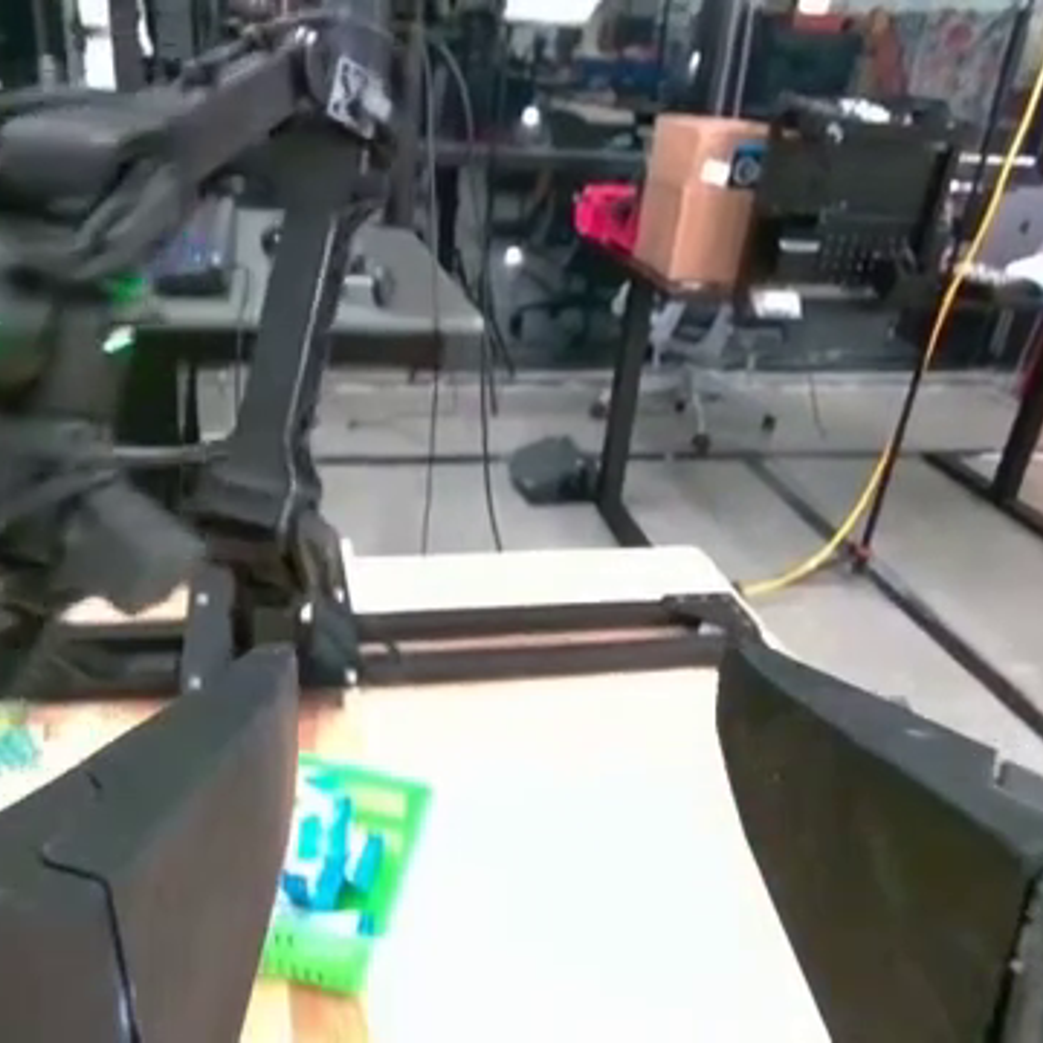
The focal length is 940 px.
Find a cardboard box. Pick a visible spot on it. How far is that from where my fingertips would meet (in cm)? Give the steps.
Where the fingertips would meet: at (523, 680), depth ≈ 10.9 cm
Cardboard box: at (708, 149), depth ≈ 218.5 cm
Forward = object depth - fingertip depth = 218.5 - 10.9 = 207.6 cm
Right of the fingertips ≈ 63.4 cm
Down from the fingertips ≈ -88.5 cm
Total distance = sqrt(forward^2 + right^2 + down^2) = sqrt(207.6^2 + 63.4^2 + (-88.5)^2) = 234.4 cm
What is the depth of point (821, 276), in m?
2.252
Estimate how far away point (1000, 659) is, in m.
2.321
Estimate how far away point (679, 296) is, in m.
2.331
